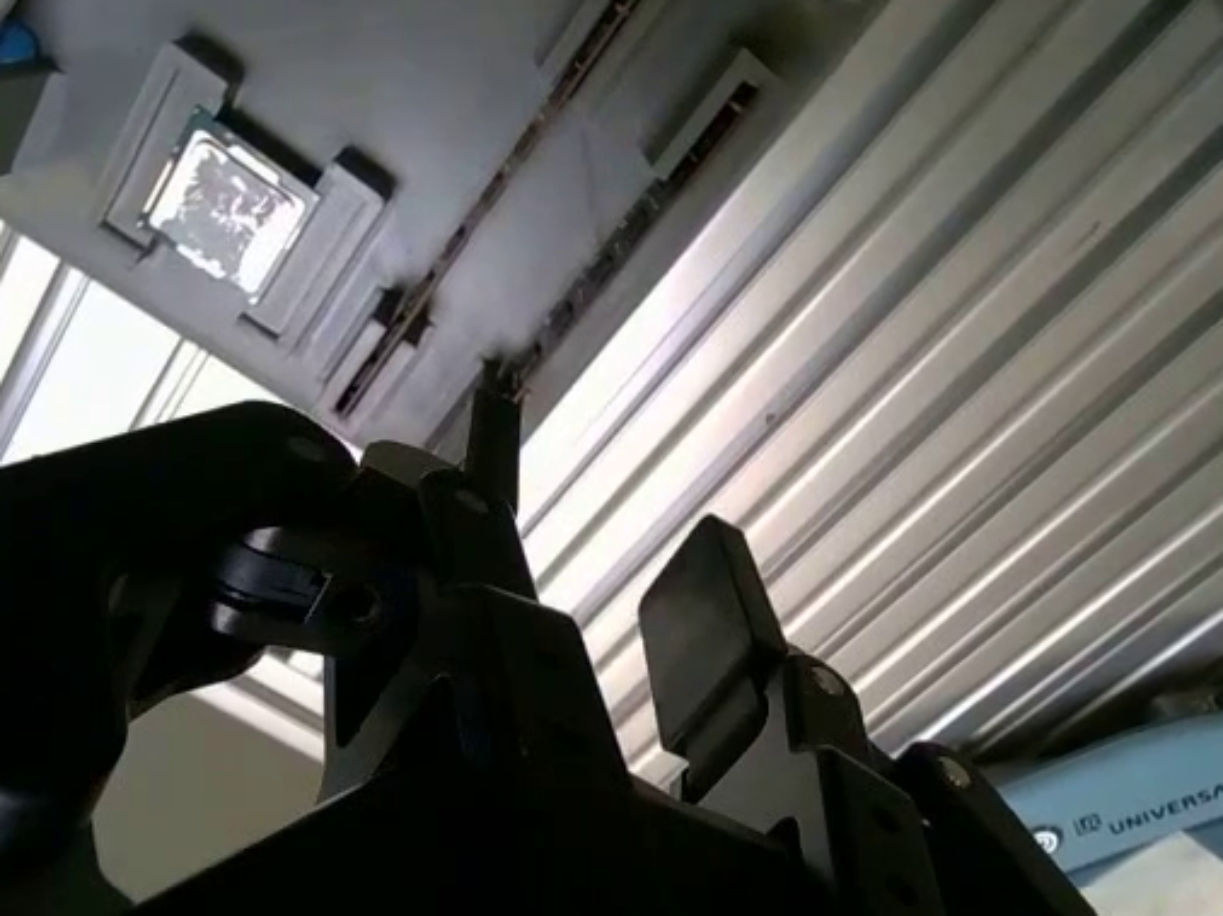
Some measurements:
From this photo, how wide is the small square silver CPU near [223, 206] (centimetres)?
~3.6 centimetres.
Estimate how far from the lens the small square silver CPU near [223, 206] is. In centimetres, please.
~25.5 centimetres.
